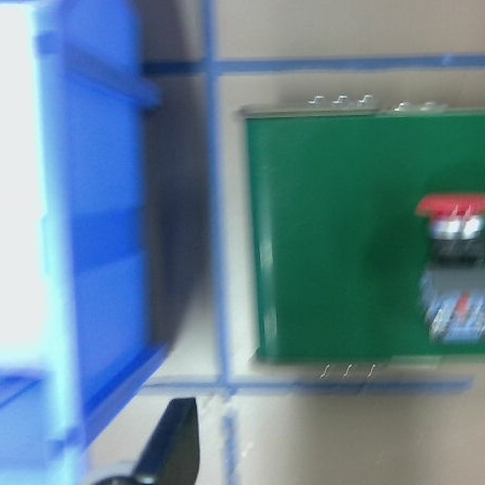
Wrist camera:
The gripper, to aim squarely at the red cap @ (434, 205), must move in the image up.
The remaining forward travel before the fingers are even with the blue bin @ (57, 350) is 3.0 in.
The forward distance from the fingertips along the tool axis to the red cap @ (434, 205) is 5.4 in.
